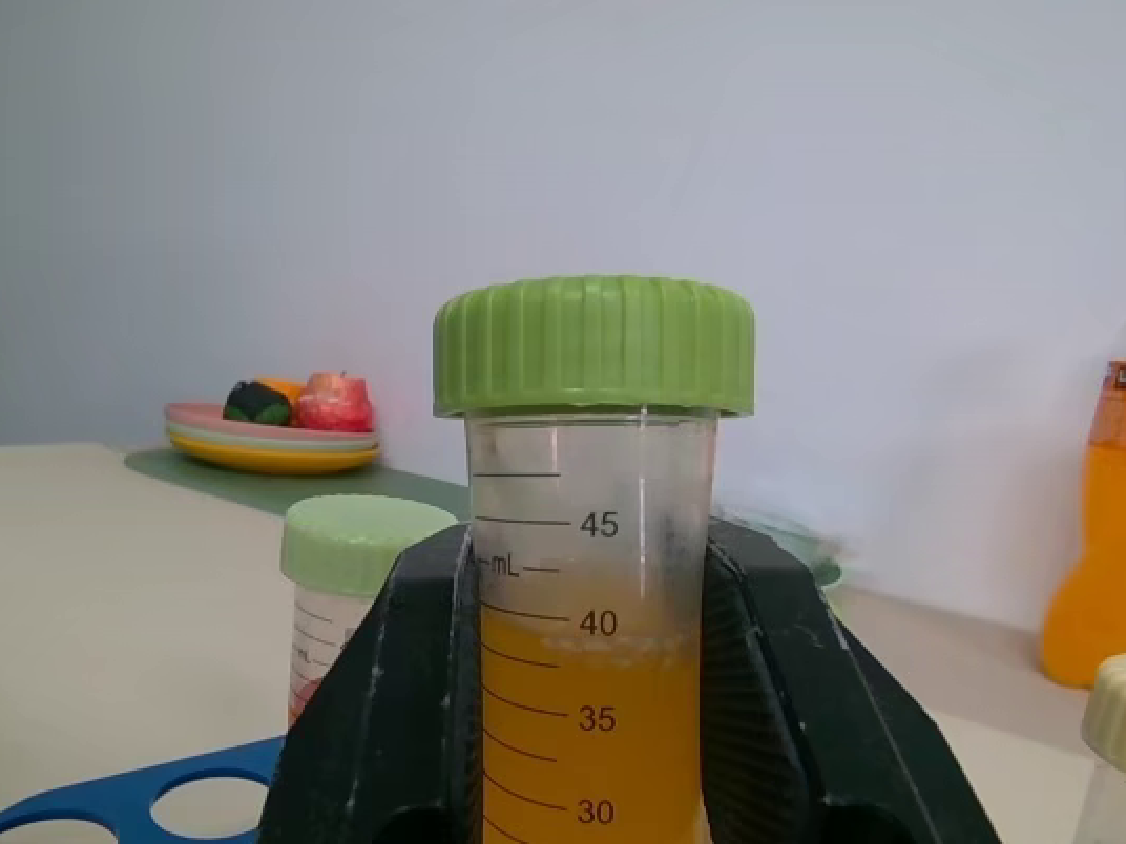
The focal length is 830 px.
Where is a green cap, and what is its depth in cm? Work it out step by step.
Position in the image: (564, 341)
Endpoints: (435, 345), (752, 343)
Apparent size = √((752 − 435)² + (345 − 343)²) = 317 px
Actual size ≈ 3.2 cm
Depth = focal length × actual size ÷ apparent size = 830 × 3.2 ÷ 317 = 8.4 cm
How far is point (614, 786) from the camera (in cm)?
8.4
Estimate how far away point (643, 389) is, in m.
0.077
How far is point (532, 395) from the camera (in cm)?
7.8
